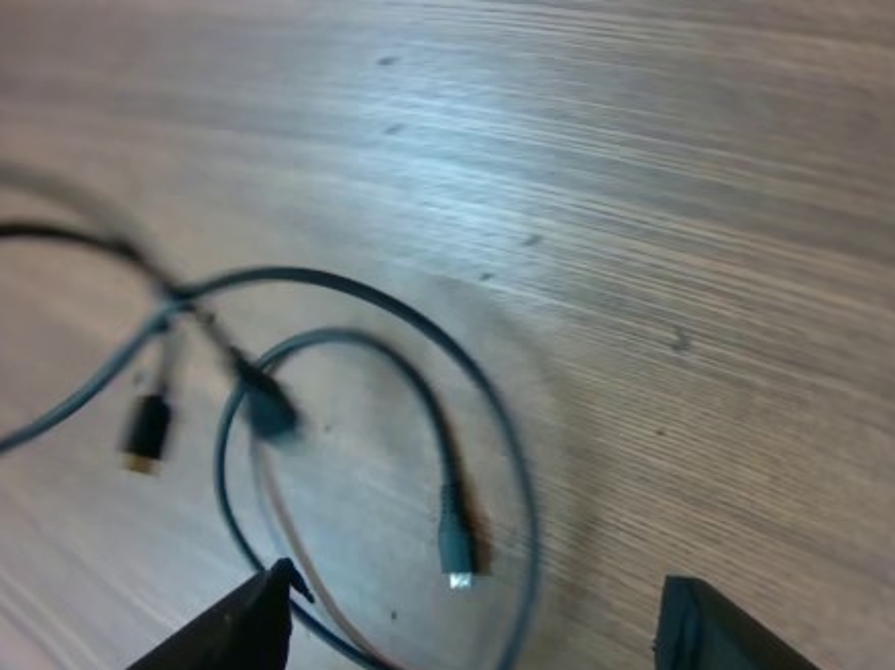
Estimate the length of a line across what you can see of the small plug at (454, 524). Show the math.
Physical size ≈ 4.6 cm
Edges: (451, 486), (461, 587)
Apparent size = √((461 − 451)² + (587 − 486)²) = 101 px
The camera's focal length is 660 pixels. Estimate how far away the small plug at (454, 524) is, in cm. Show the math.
Distance = focal length × physical size ÷ apparent size = 660 × 4.6 ÷ 101 = 30.1 cm
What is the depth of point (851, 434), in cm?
22.3
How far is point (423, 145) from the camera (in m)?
0.29
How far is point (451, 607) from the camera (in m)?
0.30
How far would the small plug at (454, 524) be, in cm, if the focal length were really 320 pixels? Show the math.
Distance = focal length × physical size ÷ apparent size = 320 × 4.6 ÷ 101 = 14.6 cm
